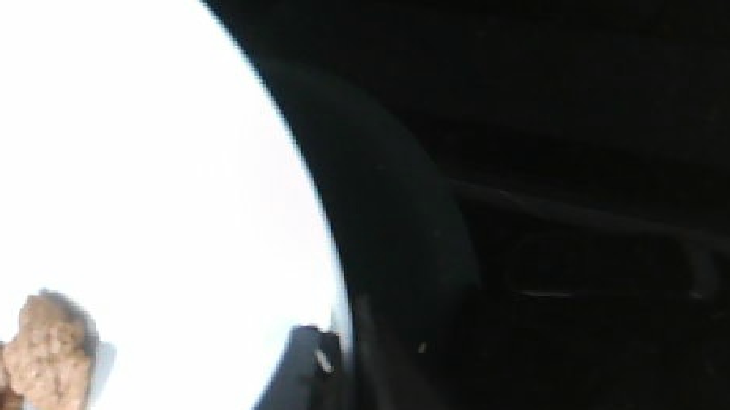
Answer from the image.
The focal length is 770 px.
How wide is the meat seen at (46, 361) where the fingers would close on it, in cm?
1.6
